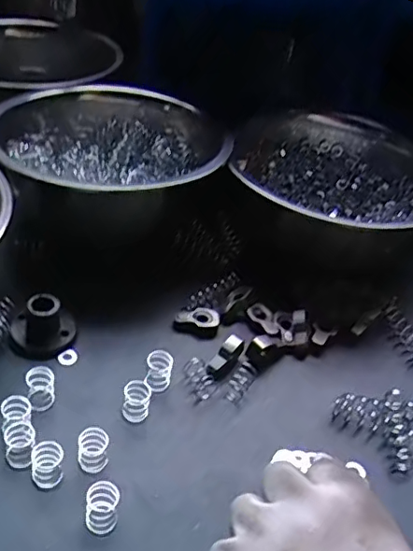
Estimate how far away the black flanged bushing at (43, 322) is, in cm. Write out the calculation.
Edge pixels: (9, 328), (77, 328)
Actual size ≈ 4.3 cm
Apparent size = 77 - 9 = 68 px
Focal length ≈ 570 px
Depth = focal length × actual size / apparent size = 570 × 4.3 / 68 = 36.0 cm
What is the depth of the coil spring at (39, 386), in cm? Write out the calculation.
Edge pixels: (37, 366), (44, 411)
Actual size ≈ 2.6 cm
Apparent size = √((44 - 37)² + (411 - 366)²) = 46 px
Depth = focal length × actual size / apparent size = 570 × 2.6 / 46 = 32.2 cm
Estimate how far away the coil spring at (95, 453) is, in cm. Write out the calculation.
Edge pixels: (93, 426), (92, 474)
Actual size ≈ 2.5 cm
Apparent size = √((93 - 92)² + (474 - 426)²) = 48 px
Depth = focal length × actual size / apparent size = 570 × 2.5 / 48 = 29.7 cm
